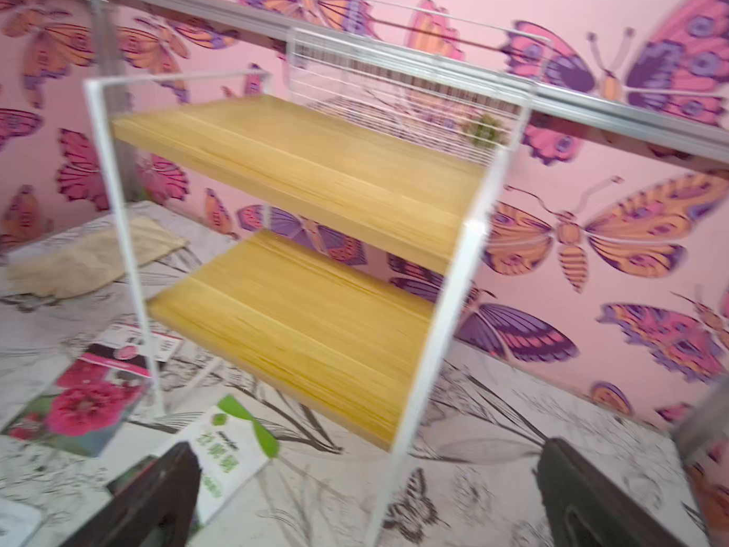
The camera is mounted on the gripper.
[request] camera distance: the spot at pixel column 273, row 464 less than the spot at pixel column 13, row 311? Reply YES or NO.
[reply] YES.
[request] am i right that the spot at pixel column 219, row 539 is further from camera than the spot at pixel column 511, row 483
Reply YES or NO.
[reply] NO.
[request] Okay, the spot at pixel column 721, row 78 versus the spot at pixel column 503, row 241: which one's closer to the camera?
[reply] The spot at pixel column 721, row 78.
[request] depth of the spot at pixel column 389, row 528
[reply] 15.7 inches.
